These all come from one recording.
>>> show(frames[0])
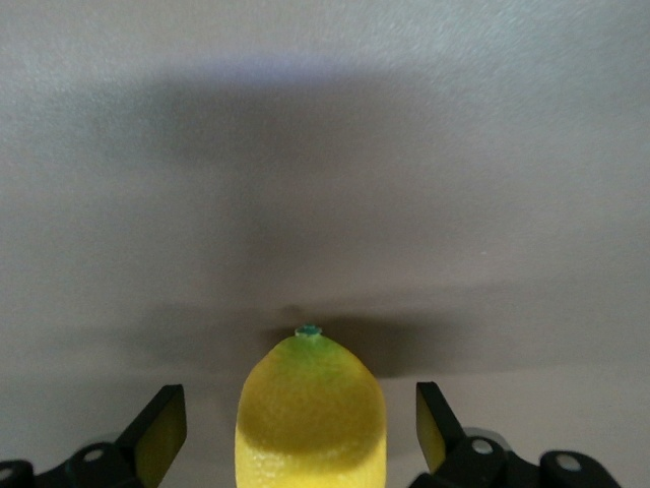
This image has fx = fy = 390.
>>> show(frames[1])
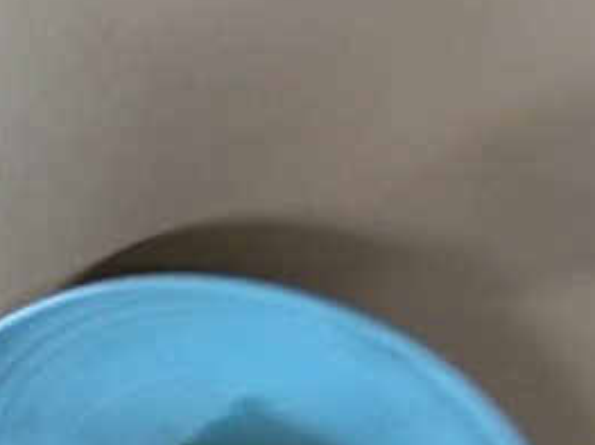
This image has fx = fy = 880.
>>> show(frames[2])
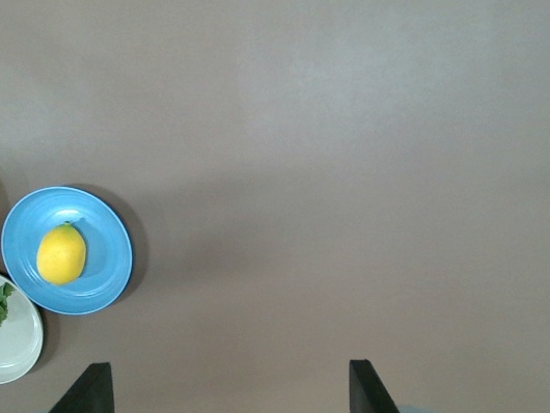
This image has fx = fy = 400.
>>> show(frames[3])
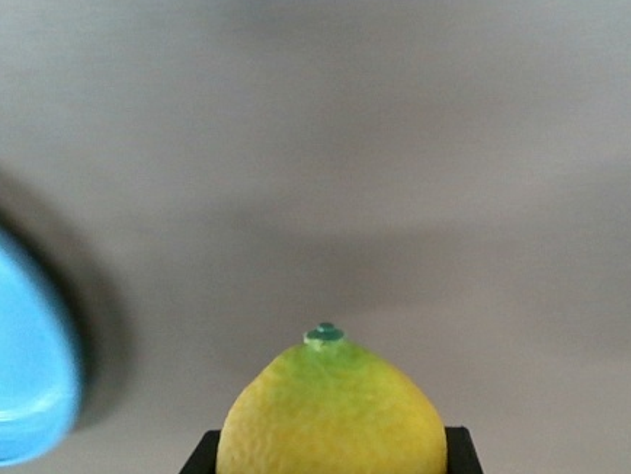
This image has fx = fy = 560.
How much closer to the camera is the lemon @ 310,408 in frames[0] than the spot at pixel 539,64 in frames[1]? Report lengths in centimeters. 8.9 cm
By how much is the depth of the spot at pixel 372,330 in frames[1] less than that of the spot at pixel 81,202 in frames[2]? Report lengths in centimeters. 34.7 cm
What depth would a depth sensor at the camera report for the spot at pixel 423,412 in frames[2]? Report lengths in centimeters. 64.4 cm
